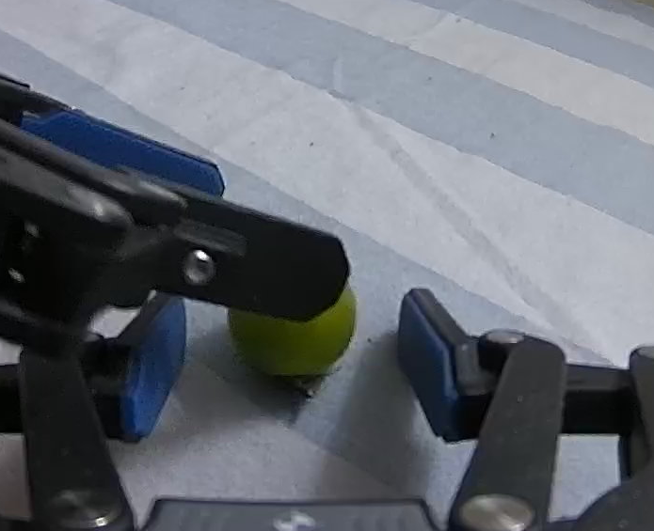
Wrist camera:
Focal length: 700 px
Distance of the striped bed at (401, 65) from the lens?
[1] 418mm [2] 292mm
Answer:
2
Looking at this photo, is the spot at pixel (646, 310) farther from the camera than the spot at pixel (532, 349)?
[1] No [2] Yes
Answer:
2
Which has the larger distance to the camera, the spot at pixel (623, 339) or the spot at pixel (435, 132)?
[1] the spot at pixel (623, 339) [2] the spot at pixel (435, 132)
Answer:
2
